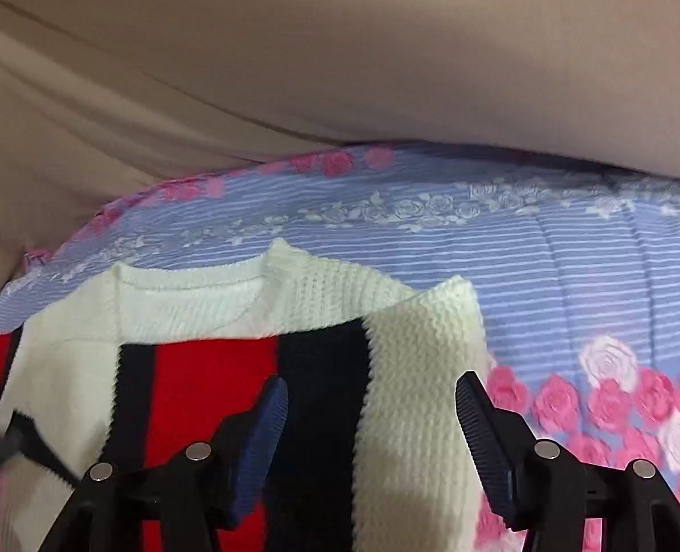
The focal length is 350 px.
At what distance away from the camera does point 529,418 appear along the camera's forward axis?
16.6 cm

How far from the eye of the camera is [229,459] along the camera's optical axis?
0.075 m

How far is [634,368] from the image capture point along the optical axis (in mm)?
156

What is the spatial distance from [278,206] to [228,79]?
0.459 ft

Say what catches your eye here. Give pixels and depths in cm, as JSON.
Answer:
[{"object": "bedsheet", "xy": [625, 277], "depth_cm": 18.6}, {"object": "sweater", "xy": [415, 424], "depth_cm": 17.3}]

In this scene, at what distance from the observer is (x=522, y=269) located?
0.714ft

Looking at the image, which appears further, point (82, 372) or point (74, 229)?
point (74, 229)

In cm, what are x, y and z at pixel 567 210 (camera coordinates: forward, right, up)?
(23.7, 18.0, 5.6)

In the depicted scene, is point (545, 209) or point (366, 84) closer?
point (366, 84)

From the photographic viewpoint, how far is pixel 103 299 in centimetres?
31.4

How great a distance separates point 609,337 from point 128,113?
45.6 cm

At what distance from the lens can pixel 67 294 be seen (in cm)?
36.4

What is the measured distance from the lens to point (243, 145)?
0.347 m

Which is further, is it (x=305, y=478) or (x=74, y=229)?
(x=74, y=229)

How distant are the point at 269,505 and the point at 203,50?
30.8cm

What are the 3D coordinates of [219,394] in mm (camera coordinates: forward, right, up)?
(214, -81, -77)

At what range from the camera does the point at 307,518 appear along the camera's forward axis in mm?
157

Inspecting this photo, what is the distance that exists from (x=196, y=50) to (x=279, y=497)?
30.8 centimetres
